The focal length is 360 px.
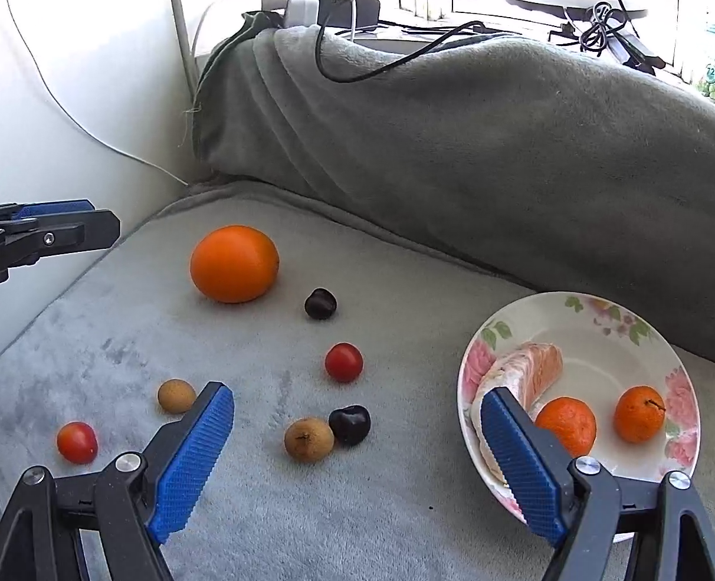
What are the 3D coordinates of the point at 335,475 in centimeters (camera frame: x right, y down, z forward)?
(-1.3, 10.8, 19.2)

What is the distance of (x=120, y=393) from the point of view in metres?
0.233

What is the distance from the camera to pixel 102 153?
13.20 inches

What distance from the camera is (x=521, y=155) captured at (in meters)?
0.213

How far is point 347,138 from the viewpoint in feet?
0.963

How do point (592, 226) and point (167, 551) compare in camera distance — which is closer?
point (167, 551)

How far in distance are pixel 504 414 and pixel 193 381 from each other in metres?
0.224

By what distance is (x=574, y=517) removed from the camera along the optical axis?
5.4 centimetres

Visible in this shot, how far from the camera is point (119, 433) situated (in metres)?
0.208

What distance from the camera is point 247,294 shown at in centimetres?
28.6

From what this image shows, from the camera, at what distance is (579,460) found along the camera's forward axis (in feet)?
0.223

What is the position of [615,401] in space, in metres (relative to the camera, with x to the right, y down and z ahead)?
(0.180, 0.077, 0.198)

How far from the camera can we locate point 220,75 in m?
0.337

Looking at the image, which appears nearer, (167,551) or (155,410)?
(167,551)

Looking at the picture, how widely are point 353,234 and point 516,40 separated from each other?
236 millimetres

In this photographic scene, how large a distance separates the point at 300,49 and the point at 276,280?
0.207 meters

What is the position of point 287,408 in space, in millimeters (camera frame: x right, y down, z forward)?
(-46, 77, 227)

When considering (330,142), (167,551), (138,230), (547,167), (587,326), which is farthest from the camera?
(138,230)

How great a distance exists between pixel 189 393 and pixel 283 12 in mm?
371

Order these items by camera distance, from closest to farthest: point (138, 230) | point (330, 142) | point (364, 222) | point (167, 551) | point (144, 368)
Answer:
point (167, 551) < point (144, 368) < point (330, 142) < point (364, 222) < point (138, 230)

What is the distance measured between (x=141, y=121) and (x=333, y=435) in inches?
16.74

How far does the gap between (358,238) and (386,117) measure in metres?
0.133

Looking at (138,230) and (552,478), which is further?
(138,230)
